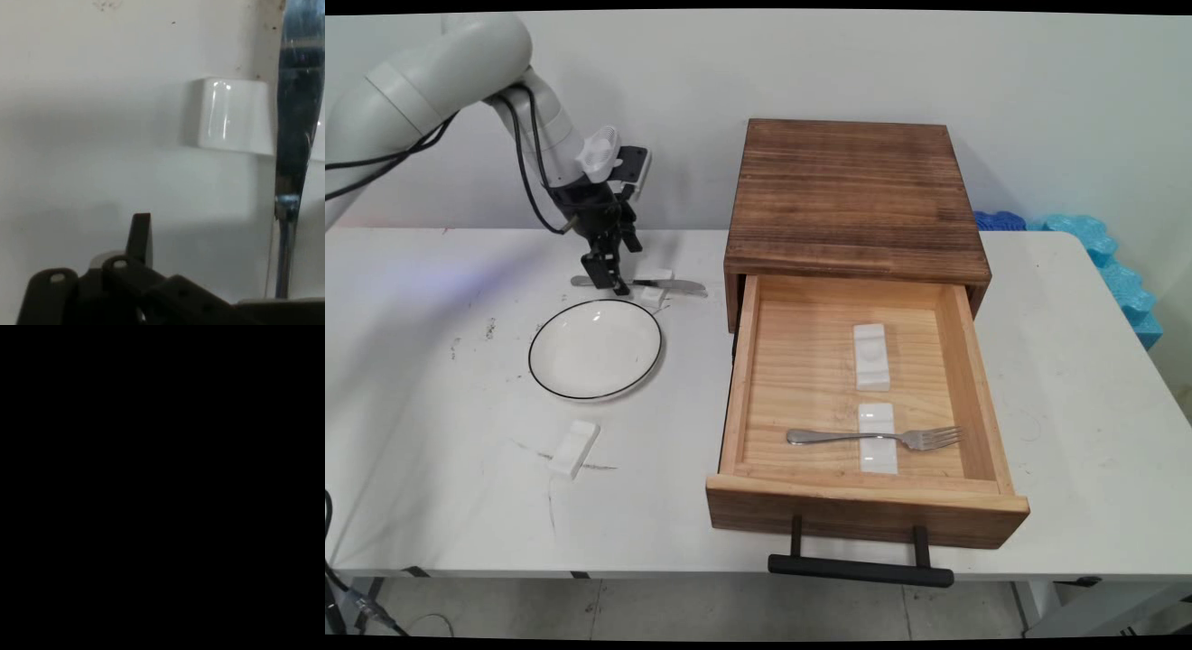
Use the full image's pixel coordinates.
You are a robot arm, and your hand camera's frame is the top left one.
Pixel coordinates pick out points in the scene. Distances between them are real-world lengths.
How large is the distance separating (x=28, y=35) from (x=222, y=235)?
0.128 meters

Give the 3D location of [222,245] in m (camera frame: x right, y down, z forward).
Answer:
(0.028, 0.039, 0.221)

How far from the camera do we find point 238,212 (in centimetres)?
21.8

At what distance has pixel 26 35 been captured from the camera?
0.732 ft

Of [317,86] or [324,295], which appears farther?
[324,295]

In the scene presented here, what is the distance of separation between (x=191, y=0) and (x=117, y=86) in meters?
0.050

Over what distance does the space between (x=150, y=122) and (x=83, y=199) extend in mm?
49

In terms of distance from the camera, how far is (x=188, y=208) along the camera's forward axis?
0.221 meters

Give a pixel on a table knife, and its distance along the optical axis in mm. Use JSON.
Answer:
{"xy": [301, 100], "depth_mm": 195}

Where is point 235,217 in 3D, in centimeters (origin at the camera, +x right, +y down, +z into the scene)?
(3.4, 2.6, 21.8)

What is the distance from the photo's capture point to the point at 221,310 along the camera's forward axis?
10.5cm

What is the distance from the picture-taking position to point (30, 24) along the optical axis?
0.730ft

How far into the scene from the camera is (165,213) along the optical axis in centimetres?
22.3

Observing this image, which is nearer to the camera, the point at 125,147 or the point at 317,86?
the point at 317,86

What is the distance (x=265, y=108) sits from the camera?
0.198 m

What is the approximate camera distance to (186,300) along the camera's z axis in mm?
110
